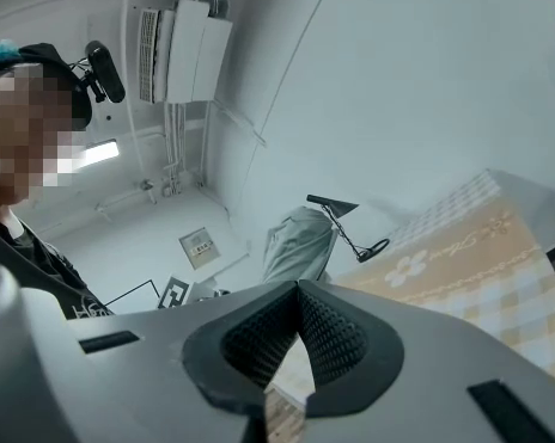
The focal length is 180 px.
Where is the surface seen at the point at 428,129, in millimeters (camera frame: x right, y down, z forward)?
(711, -413, 599)

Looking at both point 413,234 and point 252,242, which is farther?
point 252,242

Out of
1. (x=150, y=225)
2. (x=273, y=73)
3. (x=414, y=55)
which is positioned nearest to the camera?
(x=414, y=55)

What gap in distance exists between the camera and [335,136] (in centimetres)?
96.9

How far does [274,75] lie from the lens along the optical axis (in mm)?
1052

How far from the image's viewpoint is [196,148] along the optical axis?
198.7cm

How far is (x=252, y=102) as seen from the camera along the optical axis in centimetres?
131.0

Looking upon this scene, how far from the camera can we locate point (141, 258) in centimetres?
183.7

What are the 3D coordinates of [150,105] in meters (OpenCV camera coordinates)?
(-1.268, -1.048, 1.341)

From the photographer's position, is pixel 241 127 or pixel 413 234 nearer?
pixel 413 234

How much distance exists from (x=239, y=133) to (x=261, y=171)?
43.3 cm

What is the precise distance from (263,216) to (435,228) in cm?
153.4

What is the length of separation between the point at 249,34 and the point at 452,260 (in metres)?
1.902

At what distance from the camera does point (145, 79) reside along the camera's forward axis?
0.939 m

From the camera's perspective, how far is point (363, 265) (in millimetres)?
871

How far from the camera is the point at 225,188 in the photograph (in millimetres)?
2204

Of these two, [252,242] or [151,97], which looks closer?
[151,97]

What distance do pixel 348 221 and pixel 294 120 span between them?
2.650ft

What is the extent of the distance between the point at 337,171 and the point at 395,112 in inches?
19.34

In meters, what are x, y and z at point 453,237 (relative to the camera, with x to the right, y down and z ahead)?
(0.530, 0.071, 0.405)

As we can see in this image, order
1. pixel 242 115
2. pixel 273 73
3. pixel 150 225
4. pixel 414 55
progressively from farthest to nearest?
1. pixel 150 225
2. pixel 242 115
3. pixel 273 73
4. pixel 414 55

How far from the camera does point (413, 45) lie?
0.441m

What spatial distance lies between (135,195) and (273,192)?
165.9 cm
